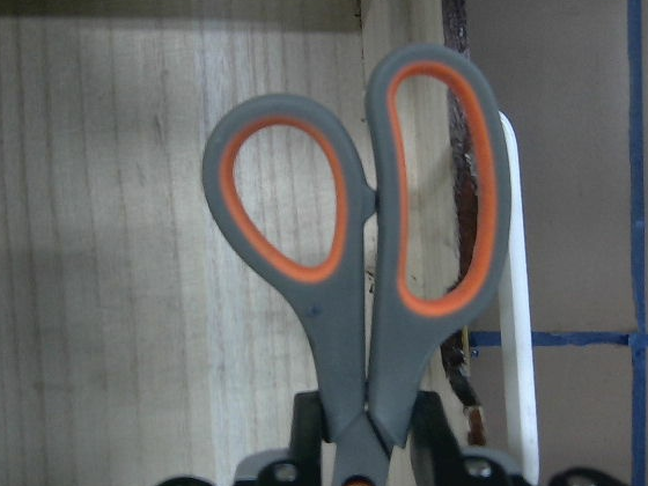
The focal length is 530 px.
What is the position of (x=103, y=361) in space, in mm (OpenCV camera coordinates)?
(-93, 50, 227)

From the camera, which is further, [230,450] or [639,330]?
[639,330]

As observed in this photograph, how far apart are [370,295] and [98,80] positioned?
0.491 feet

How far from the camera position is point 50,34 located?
222 mm

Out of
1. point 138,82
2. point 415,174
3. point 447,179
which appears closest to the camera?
point 447,179

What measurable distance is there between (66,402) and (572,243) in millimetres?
316

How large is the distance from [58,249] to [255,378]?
100 mm

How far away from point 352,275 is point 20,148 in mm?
165

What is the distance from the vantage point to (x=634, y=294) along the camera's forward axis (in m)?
0.367

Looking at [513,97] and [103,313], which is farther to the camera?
[513,97]

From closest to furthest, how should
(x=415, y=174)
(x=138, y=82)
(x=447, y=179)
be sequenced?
(x=447, y=179), (x=415, y=174), (x=138, y=82)

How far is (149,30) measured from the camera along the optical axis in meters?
0.227

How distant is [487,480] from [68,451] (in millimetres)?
185

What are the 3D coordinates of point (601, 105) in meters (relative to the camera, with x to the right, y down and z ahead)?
(0.191, -0.094, 0.363)

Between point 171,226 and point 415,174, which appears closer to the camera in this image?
point 415,174

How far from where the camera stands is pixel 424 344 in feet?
0.459

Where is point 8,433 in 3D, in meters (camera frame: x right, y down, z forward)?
(-0.129, 0.078, 0.222)

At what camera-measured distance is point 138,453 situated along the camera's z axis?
230mm

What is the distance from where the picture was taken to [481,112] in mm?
135

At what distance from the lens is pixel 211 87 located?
23.2 cm

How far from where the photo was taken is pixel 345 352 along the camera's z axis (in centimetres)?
14.0

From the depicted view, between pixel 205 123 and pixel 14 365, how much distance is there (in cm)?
12.8

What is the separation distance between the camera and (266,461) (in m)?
0.124
